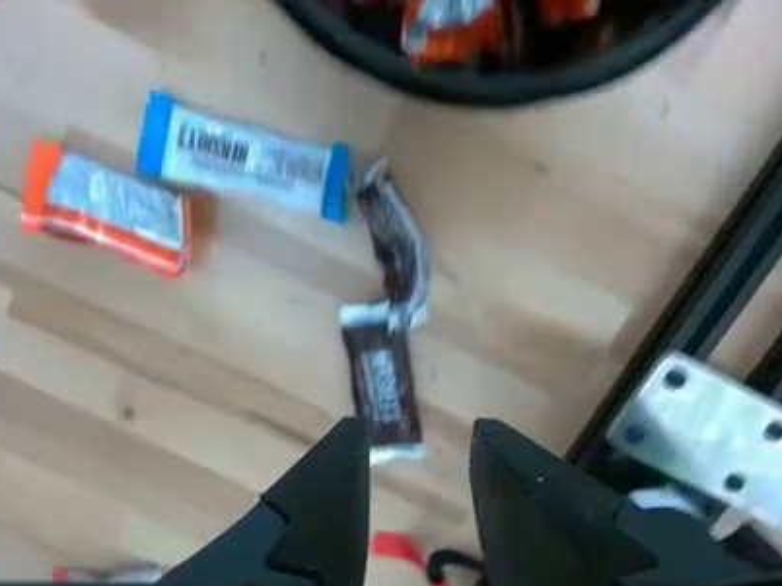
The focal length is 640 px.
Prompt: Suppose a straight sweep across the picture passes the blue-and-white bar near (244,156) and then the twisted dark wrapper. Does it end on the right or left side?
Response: right

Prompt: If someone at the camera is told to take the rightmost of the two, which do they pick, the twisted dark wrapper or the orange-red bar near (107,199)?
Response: the twisted dark wrapper

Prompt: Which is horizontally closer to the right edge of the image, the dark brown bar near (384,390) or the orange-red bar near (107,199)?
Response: the dark brown bar

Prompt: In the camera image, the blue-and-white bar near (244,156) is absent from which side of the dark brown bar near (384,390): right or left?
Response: right

